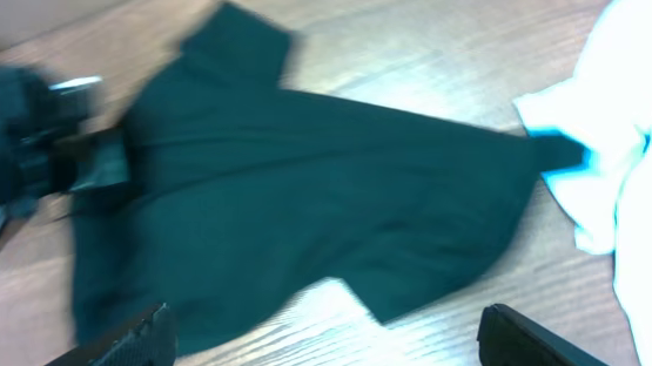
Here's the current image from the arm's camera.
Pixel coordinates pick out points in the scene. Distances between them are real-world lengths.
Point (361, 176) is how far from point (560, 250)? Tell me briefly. Approximately 23.9 centimetres.
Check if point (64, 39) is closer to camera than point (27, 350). Nope.
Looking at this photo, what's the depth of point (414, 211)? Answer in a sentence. I'd estimate 45.8 centimetres.
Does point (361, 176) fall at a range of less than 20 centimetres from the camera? Nope.
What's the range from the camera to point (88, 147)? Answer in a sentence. The camera is 42.2 centimetres from point (88, 147).
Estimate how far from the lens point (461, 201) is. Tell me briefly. Close to 44.8 centimetres.
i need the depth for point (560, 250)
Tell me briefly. Looks like 41.8 centimetres.
